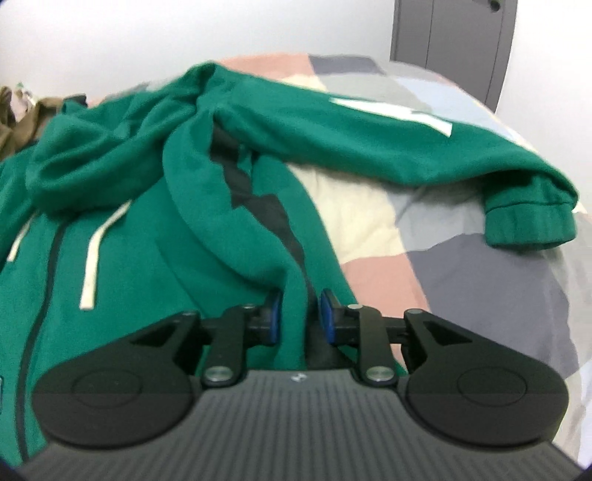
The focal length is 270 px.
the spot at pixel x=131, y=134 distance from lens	29.2 cm
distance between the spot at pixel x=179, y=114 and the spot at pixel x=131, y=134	7.0 cm
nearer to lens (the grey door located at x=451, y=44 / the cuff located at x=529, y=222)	The cuff
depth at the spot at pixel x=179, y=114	32.0 cm
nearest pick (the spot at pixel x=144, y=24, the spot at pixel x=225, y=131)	The spot at pixel x=225, y=131
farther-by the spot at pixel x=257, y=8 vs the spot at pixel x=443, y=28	23.7 cm
